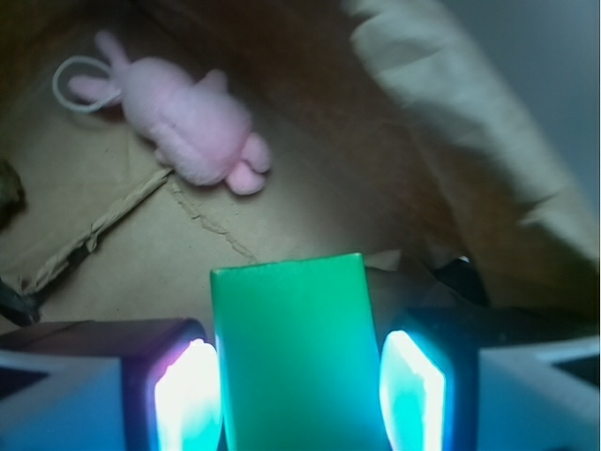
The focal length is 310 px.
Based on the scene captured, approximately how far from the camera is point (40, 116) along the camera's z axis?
16.3 cm

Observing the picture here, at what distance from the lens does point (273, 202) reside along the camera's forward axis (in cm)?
18.1

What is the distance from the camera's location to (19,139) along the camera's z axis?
0.16 metres

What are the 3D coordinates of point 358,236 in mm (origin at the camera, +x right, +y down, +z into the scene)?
(43, 4, 185)

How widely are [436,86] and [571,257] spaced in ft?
0.17

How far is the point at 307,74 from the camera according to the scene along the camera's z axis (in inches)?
5.97

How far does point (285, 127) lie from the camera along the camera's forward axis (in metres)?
0.18

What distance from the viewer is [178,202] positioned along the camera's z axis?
172 mm

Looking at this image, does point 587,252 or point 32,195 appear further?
point 32,195

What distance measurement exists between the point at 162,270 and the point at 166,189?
0.04m

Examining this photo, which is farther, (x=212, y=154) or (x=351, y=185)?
(x=351, y=185)

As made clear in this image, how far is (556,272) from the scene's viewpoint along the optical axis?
75mm

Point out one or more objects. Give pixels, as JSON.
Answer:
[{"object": "green block", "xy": [292, 352]}]

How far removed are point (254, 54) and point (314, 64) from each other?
3.7 cm

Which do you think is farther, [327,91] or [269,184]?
[269,184]

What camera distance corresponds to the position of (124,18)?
0.577 feet

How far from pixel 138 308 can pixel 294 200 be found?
10.5cm

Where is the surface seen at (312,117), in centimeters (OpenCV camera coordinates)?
(1.5, -6.2, 17.1)
